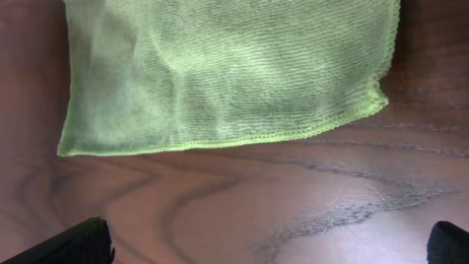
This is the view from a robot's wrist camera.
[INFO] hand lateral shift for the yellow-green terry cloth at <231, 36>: 2 cm left
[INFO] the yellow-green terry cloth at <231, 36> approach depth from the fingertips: 12 cm
